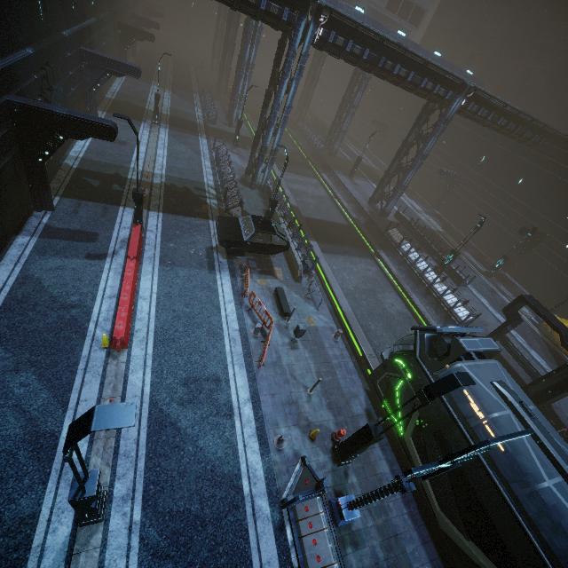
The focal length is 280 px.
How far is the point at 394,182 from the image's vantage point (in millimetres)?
41031

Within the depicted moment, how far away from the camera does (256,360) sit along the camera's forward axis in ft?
39.6

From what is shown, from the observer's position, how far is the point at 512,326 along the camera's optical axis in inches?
707

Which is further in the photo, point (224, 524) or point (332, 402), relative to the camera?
point (332, 402)

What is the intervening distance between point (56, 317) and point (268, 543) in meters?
10.3

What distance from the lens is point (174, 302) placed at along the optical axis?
42.0ft

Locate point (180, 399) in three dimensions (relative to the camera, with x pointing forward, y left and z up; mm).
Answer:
(9914, 3609, -4043)

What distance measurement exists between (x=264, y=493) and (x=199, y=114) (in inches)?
1448

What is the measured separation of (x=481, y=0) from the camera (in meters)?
46.5

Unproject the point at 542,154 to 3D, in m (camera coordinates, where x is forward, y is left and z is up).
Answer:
(27.80, -25.32, 12.64)

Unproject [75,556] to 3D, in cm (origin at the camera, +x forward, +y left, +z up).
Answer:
(663, 486, -637)

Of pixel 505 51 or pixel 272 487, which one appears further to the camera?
pixel 505 51

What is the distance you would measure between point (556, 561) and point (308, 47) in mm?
24519

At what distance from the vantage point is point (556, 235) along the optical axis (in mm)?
26422

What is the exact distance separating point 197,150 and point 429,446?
27.0 m

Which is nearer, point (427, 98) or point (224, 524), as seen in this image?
point (224, 524)

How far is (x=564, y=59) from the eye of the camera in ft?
126

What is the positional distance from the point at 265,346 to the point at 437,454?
716 centimetres

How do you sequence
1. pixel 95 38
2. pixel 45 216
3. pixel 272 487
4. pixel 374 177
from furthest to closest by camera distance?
pixel 374 177 → pixel 95 38 → pixel 45 216 → pixel 272 487

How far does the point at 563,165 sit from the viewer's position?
2628 cm

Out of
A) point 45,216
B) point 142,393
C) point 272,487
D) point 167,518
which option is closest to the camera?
point 167,518

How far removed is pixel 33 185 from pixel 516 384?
1092 inches

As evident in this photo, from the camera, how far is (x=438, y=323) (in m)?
20.1
